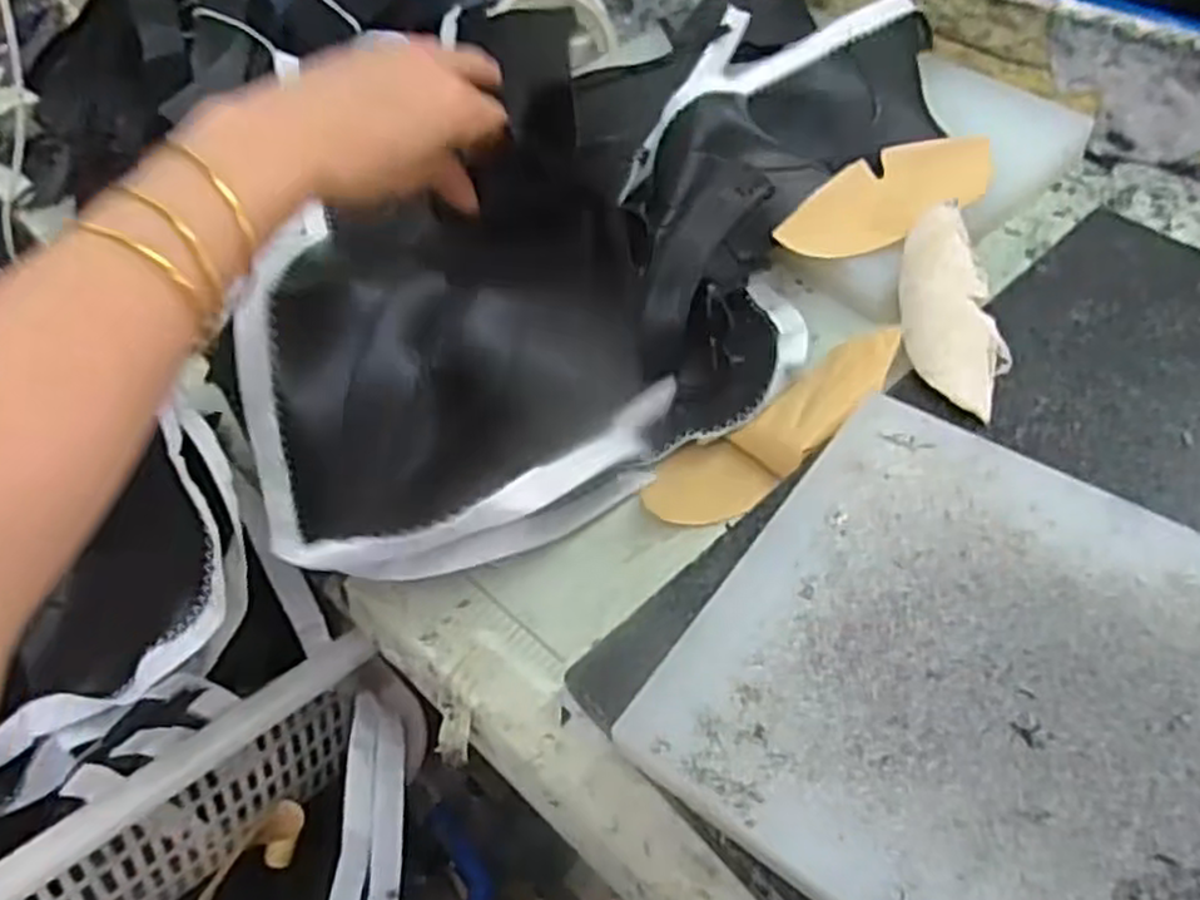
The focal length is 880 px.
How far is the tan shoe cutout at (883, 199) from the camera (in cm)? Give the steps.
Edge pixels: (781, 245), (989, 141)
Actual size ~ 13.1 cm
Size in pixels = sqrt((989 - 781)**2 + (245 - 141)**2) = 233 px
Depth = focal length * actual size / size in pixels = 880 * 13.1 / 233 = 49.5 cm
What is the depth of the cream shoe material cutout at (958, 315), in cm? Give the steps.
Edge pixels: (920, 218), (987, 425)
Actual size ~ 10.9 cm
Size in pixels = sqrt((987 - 920)**2 + (425 - 218)**2) = 218 px
Depth = focal length * actual size / size in pixels = 880 * 10.9 / 218 = 44.0 cm
